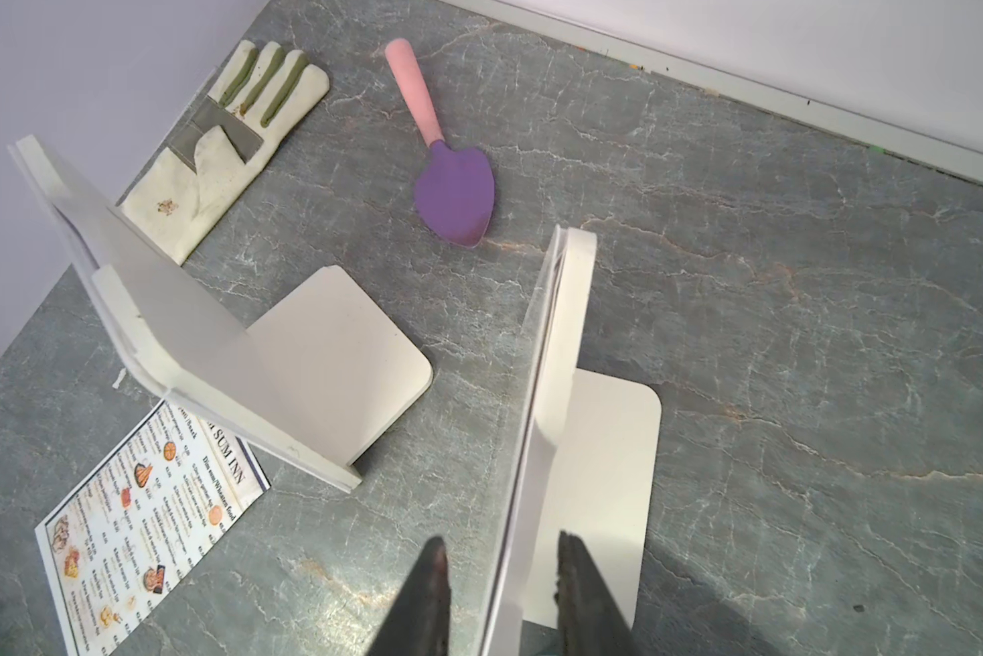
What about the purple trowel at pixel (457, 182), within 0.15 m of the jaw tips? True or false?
false
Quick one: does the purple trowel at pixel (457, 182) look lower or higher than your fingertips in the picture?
higher
